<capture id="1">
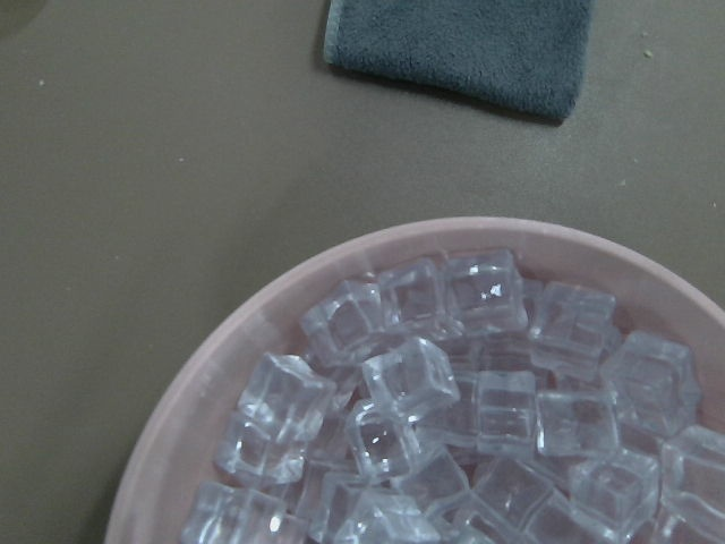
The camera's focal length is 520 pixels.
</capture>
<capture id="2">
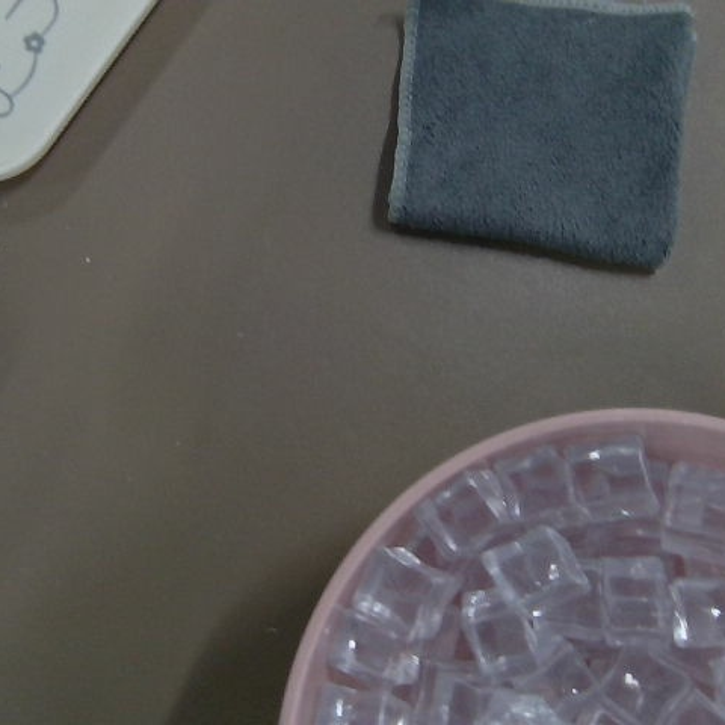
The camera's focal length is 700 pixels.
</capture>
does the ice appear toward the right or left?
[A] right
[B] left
[A]

